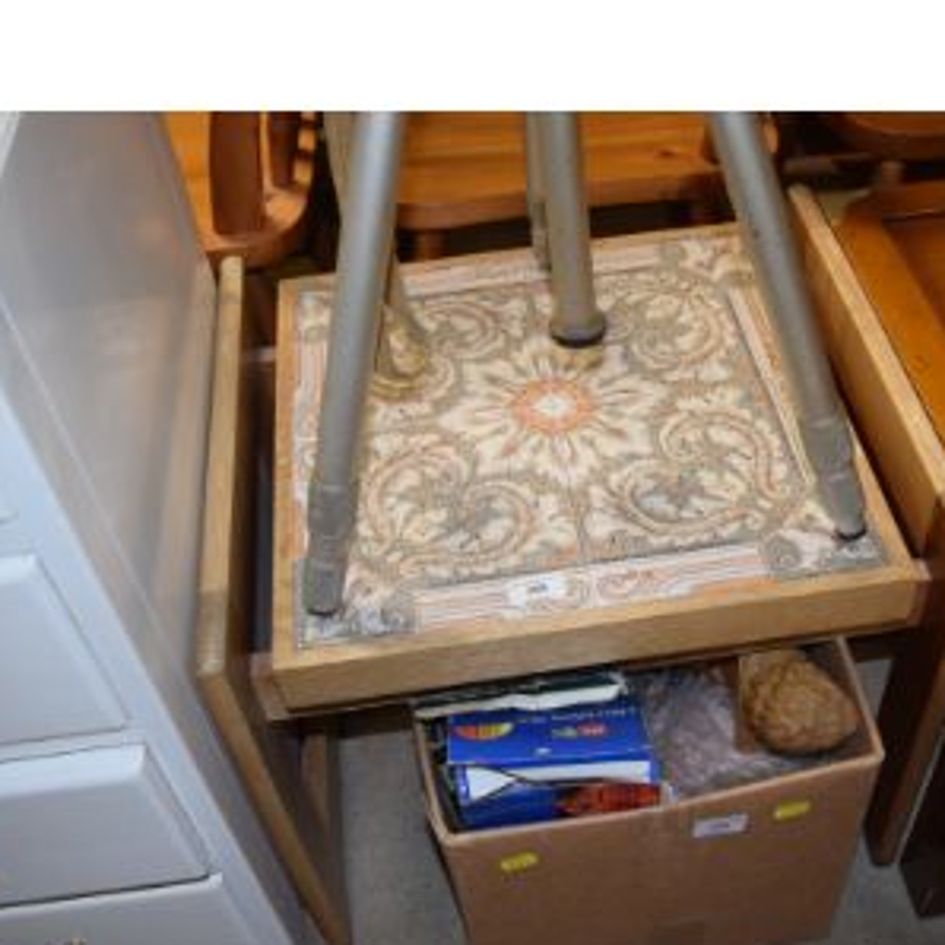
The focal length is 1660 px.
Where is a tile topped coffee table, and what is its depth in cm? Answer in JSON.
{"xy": [569, 483], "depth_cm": 140.4}
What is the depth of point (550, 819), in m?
1.382
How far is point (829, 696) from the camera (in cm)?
140.4
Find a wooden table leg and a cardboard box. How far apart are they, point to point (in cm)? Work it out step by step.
Wooden table leg: pixel (927, 670), depth ≈ 145.0 cm
Cardboard box: pixel (661, 873), depth ≈ 145.5 cm
Gap in the image plane ≈ 29.2 cm
Depth gap = 145.5 − 145.0 = 0.5 cm
Distance = √(gap in the image plane² + depth gap²) = √(29.2² + 0.5²) = 29.2 cm
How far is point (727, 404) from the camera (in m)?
1.454
